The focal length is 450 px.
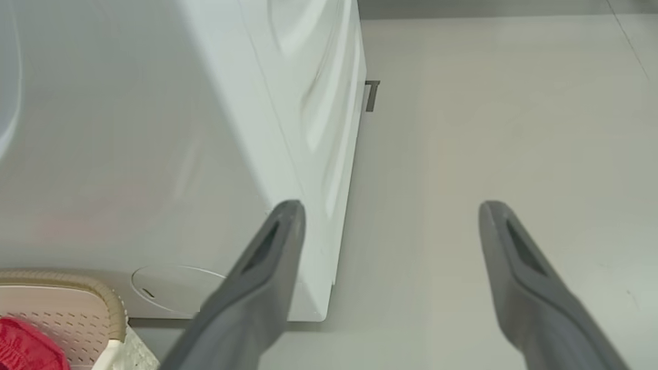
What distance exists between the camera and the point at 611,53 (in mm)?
712

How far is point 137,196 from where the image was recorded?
0.32 metres

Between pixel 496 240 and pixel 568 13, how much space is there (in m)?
0.91

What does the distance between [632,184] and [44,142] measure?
1.958 ft

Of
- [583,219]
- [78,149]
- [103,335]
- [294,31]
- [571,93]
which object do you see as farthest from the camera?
[571,93]

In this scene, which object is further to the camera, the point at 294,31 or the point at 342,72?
the point at 342,72

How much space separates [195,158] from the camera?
0.28m

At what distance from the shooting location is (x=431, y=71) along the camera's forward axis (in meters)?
0.76

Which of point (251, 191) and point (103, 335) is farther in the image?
point (103, 335)

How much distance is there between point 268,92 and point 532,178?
0.40 m

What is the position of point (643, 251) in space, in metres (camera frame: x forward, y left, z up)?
(0.452, -0.346, -0.072)

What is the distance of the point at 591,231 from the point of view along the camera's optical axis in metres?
0.48

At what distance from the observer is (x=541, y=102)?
0.66 metres

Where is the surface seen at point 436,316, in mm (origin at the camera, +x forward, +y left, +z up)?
(447, -111, -137)

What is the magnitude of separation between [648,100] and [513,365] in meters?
0.48

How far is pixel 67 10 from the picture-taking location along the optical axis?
0.22 meters

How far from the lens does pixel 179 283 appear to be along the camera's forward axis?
405mm

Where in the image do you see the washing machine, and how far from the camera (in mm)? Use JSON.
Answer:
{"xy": [110, 73], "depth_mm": 244}
